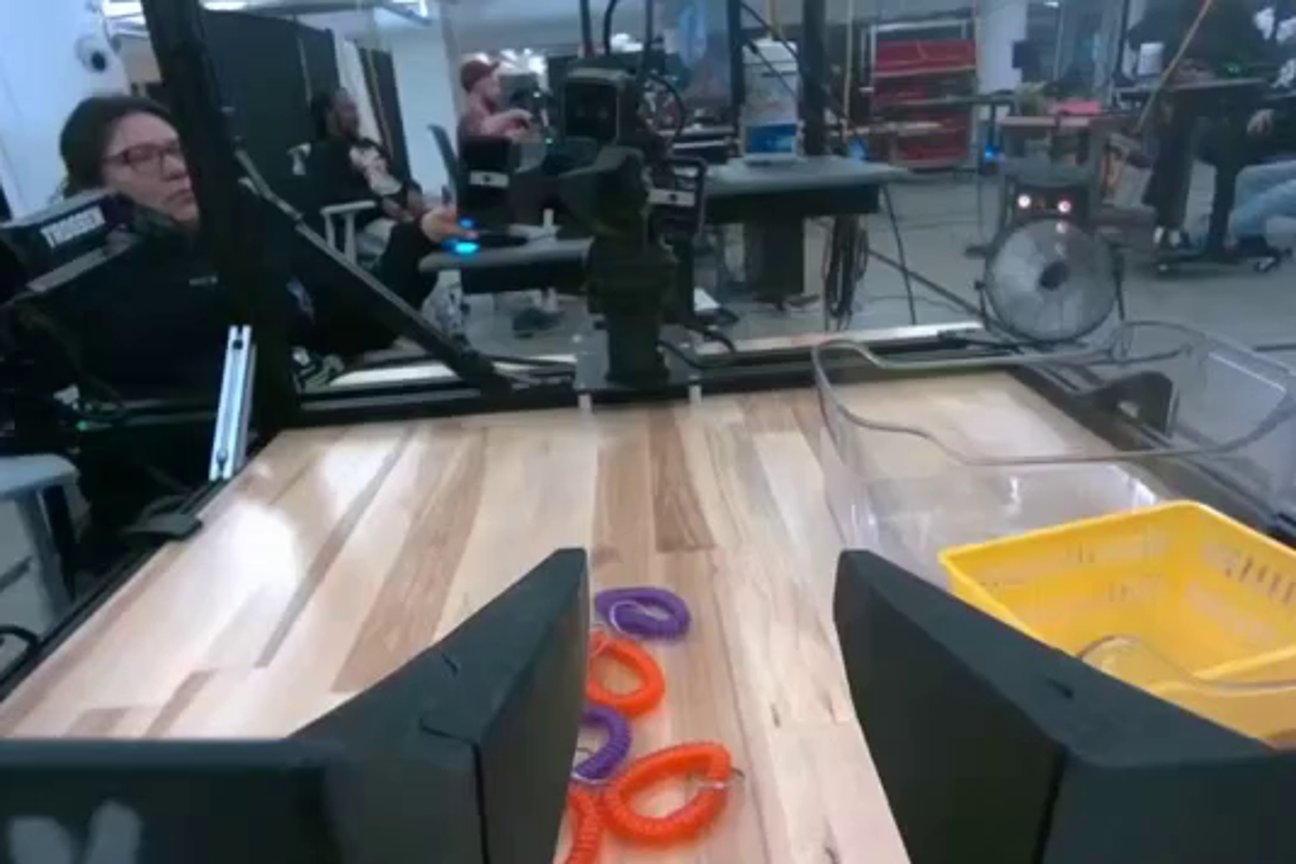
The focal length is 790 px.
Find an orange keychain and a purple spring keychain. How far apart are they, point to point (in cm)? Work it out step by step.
Orange keychain: at (702, 760), depth ≈ 34.6 cm
Purple spring keychain: at (644, 610), depth ≈ 45.5 cm
Gap across the image ≈ 5.0 cm
Depth gap = 45.5 − 34.6 = 10.9 cm
Total distance = √(gap across the image² + depth gap²) = √(5.0² + 10.9²) = 12.0 cm
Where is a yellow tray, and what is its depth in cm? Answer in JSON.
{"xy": [1156, 590], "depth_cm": 40.7}
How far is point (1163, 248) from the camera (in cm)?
395.9
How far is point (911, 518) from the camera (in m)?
0.459
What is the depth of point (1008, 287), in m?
3.315
